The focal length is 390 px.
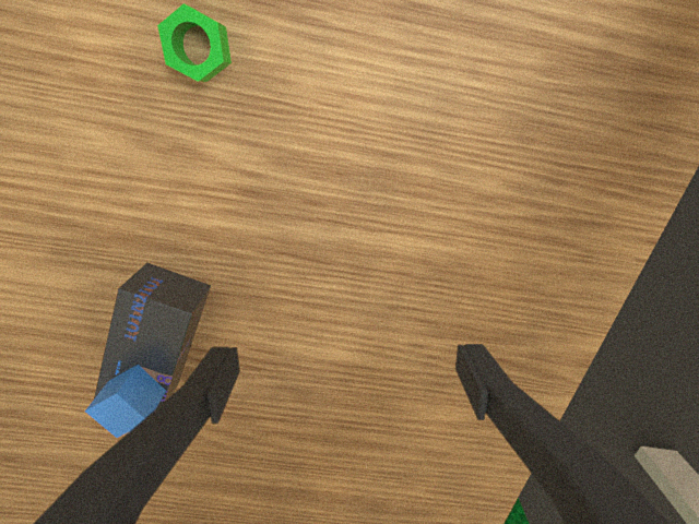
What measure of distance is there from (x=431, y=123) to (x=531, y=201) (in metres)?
0.088

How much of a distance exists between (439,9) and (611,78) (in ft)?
0.370

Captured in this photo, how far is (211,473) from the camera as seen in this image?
37.6 cm

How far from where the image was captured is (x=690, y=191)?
3.872ft

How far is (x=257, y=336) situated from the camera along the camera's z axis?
0.311 m

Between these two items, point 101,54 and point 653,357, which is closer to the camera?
point 101,54

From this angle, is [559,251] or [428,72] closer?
[428,72]

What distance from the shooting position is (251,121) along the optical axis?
0.244m

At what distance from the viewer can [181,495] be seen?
38.9 centimetres

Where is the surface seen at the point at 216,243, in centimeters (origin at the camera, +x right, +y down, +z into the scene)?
(-9.4, -1.3, 27.8)

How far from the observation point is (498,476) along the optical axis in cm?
38.3

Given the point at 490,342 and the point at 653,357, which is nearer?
the point at 490,342

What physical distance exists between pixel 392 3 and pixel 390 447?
349 millimetres

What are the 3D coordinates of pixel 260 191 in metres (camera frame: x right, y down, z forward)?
(-0.060, -0.047, 0.263)

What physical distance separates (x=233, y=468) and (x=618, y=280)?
37.3cm

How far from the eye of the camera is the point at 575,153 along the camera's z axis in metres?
0.254

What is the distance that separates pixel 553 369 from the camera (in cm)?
32.8
